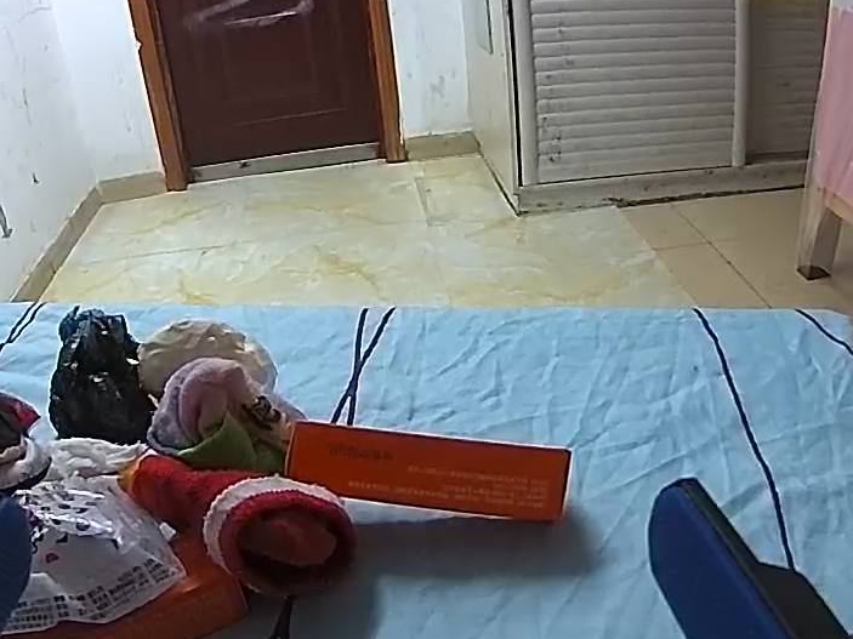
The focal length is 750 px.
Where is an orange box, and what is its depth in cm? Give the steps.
Pixel: (365, 465)
Endpoints: (288, 456), (567, 486)
Apparent size = √((567 - 288)² + (486 - 456)²) = 281 px
Real size ≈ 9.2 cm
Distance from the camera = focal length · real size / apparent size = 750 · 9.2 / 281 = 24.6 cm
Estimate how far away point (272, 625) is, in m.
0.218
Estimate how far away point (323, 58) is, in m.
2.607
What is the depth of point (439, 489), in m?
0.232
